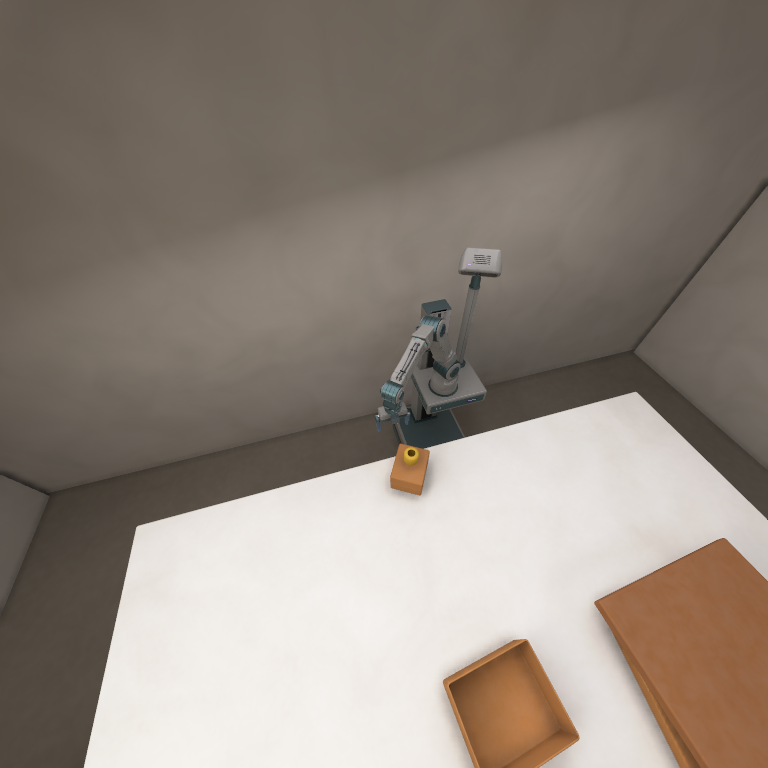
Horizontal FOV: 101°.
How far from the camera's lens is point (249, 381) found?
79.44 inches

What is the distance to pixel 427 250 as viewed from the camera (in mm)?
1672

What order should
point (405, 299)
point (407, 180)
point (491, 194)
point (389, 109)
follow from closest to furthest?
point (389, 109) → point (407, 180) → point (491, 194) → point (405, 299)

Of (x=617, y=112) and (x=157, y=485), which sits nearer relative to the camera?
(x=617, y=112)

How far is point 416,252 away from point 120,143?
122.6 cm

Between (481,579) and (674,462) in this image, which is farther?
(674,462)

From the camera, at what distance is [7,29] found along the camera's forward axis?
848 mm

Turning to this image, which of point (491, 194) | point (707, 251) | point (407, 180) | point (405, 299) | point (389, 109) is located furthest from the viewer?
point (707, 251)

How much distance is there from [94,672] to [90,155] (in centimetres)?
242.0

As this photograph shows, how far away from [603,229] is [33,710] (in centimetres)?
399.5

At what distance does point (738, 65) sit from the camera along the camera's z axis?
1.411 meters

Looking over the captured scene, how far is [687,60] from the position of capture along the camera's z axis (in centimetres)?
134.1

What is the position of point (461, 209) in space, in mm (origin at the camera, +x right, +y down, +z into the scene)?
(383, -863, 1557)

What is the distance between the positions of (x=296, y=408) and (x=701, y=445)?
306.8 centimetres

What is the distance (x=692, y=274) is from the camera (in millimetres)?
2436

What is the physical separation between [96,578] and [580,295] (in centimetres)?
368.2

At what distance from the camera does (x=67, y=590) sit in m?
1.894

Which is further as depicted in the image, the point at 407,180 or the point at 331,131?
the point at 407,180

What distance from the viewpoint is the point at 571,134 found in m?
1.436

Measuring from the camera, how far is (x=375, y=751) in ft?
3.194

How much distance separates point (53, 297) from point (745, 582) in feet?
9.558

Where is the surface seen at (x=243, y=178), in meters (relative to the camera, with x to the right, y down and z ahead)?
(-0.548, -0.802, 1.228)

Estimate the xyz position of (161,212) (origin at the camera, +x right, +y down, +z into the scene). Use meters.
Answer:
(-0.875, -0.674, 1.238)
